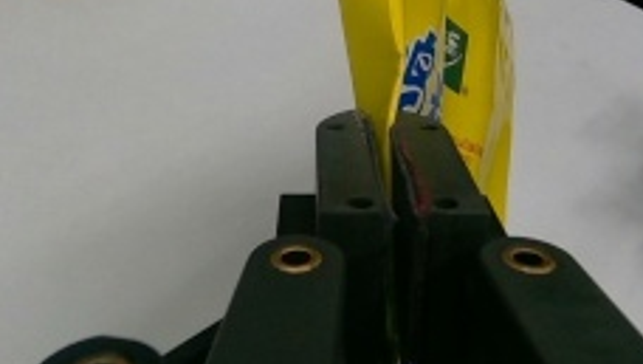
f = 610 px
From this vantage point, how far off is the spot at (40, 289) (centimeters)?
Roughly 24.3 cm from the viewpoint.

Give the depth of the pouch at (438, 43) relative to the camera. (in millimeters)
137 mm.

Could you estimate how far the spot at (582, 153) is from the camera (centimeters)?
Estimated at 34.2 cm.

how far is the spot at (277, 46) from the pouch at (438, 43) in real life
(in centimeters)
My estimate is 22.9 cm.

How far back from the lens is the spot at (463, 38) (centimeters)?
The depth is 15.1 cm.

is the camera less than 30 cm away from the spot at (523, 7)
No

